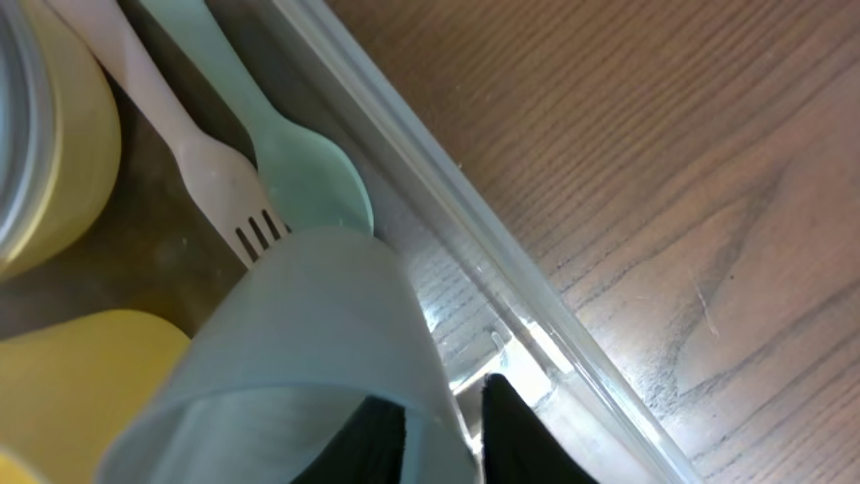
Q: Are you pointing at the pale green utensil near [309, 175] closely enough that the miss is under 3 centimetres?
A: nope
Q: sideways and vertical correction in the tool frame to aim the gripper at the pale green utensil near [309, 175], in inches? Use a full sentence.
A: The in-plane displacement from the gripper axis to the pale green utensil near [309, 175] amounts to 2 inches to the left and 1 inch up.
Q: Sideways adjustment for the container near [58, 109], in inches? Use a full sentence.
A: To line the gripper up with the container near [58, 109], it needs to move 4 inches to the left.
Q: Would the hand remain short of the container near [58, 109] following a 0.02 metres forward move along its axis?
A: yep
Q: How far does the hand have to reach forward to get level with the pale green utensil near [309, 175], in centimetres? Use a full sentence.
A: Ignoring sideways offset, the pale green utensil near [309, 175] is ahead of the fingertips along the gripper's pointing direction by 9 centimetres.
